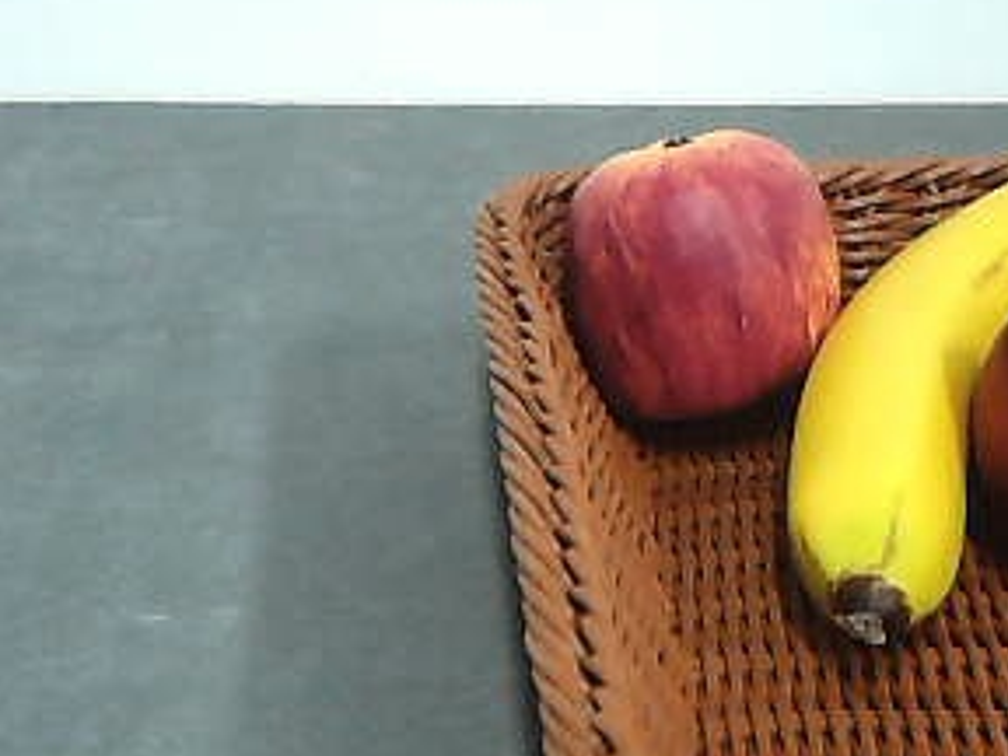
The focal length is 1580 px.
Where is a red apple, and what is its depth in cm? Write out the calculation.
Position in the image: (705, 260)
Edges: (680, 136), (726, 412)
Span in the image = √((726 − 680)² + (412 − 136)²) = 280 px
Physical span ≈ 6.9 cm
Depth = focal length × physical span ÷ span in the image = 1580 × 6.9 ÷ 280 = 38.9 cm
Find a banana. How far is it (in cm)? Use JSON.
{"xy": [876, 477], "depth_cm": 33.6}
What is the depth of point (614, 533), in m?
0.334
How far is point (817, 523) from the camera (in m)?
0.333
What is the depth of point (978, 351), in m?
0.379
